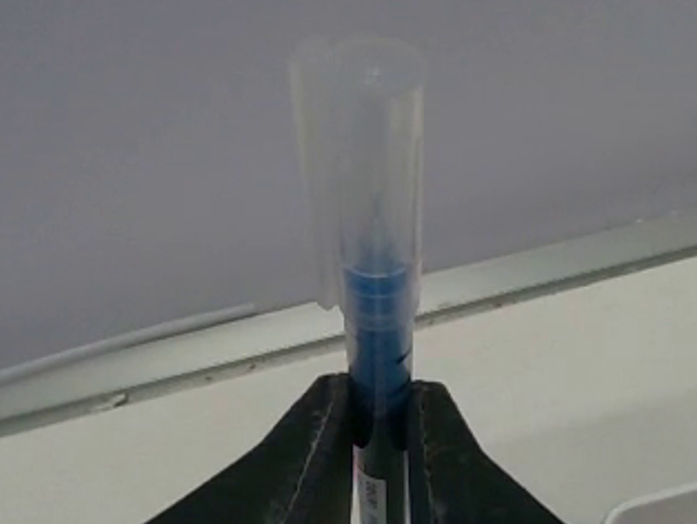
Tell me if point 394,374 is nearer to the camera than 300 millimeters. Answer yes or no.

yes

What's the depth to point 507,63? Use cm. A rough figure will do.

around 32 centimeters

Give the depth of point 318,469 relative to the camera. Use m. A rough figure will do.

around 0.10 meters

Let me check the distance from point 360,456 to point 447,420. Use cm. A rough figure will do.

around 3 centimeters

